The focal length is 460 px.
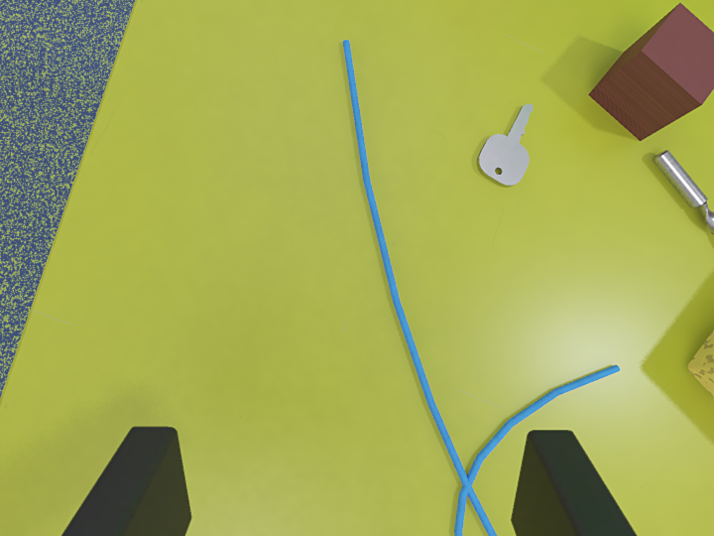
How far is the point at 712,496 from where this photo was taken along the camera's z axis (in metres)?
0.23

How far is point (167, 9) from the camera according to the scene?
0.23 meters

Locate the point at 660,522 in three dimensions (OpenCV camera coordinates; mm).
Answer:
(145, 121, 218)

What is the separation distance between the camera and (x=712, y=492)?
0.739 ft

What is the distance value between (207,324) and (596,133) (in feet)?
0.74

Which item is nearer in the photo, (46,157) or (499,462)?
(499,462)

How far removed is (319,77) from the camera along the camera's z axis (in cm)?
23.1

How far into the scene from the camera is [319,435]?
201 millimetres

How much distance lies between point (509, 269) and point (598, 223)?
0.190 ft

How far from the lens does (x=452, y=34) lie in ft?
0.81

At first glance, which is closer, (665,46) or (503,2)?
(665,46)

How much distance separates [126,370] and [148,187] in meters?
0.08

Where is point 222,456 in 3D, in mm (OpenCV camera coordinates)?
(-57, 79, 193)

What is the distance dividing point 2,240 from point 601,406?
1.19 meters

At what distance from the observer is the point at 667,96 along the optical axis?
226 mm

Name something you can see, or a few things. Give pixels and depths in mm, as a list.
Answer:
- block [659,74]: 220 mm
- key [506,153]: 237 mm

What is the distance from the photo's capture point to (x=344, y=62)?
235mm
